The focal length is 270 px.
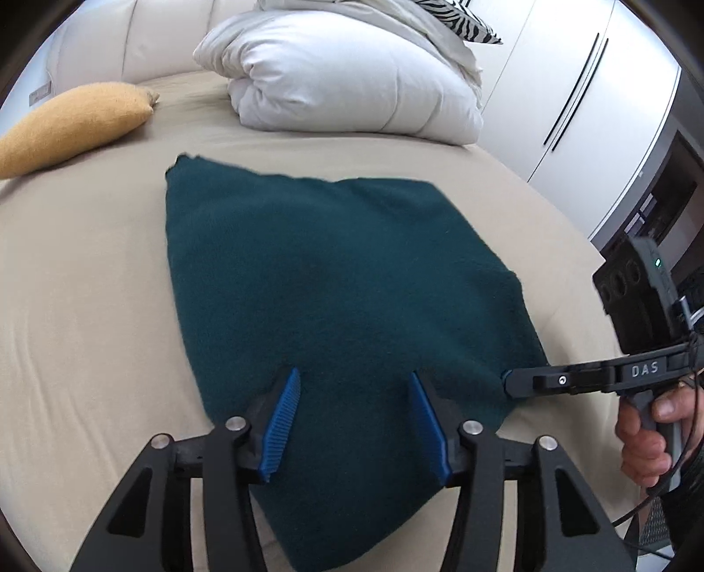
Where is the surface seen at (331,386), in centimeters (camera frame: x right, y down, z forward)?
(-1.1, 4.0, 12.4)

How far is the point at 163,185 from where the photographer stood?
0.20 m

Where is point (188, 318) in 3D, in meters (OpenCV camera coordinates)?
(-0.092, 0.009, 0.128)

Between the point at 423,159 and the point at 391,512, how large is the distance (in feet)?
1.61

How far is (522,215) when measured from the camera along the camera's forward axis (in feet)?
1.43

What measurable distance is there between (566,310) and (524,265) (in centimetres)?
8.7

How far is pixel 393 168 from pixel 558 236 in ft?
1.39

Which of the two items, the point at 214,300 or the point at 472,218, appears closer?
the point at 214,300

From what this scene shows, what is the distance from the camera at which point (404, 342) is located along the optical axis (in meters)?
0.15

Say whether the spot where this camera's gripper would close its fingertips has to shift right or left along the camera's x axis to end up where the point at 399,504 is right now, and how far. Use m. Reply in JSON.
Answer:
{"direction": "right", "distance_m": 0.022}

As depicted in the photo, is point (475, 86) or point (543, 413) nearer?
point (543, 413)

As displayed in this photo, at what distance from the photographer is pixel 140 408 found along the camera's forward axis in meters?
0.09

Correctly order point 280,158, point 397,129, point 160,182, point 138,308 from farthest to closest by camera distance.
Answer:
1. point 397,129
2. point 280,158
3. point 160,182
4. point 138,308

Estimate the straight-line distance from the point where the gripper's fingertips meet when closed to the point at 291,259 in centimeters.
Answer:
7.2

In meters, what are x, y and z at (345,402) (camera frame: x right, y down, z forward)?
(-0.004, 0.048, 0.122)

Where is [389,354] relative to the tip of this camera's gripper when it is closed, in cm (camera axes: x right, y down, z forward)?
(1.9, -0.7, 0.9)

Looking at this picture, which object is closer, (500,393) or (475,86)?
(500,393)

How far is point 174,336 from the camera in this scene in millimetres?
125

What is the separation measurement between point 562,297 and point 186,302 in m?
0.42

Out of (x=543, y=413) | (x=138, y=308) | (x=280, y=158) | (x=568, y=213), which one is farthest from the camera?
(x=568, y=213)

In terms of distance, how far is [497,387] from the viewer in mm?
148

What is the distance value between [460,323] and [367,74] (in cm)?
38.2

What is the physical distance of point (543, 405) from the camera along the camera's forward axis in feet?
0.55

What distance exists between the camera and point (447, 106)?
1.382 ft

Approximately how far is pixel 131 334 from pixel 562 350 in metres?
0.37

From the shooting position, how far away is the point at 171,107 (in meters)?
0.40

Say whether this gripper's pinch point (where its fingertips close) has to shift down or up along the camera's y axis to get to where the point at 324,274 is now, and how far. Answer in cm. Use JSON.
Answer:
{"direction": "up", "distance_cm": 5.0}
